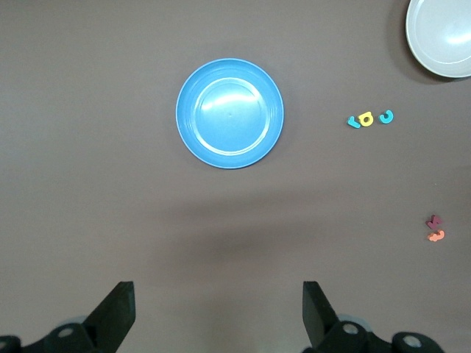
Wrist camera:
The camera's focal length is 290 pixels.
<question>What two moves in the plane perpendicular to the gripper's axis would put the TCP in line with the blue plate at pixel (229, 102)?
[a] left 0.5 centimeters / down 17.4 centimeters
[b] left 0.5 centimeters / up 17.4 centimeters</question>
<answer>b</answer>
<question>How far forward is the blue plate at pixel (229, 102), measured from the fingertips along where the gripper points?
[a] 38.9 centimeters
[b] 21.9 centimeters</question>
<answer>a</answer>
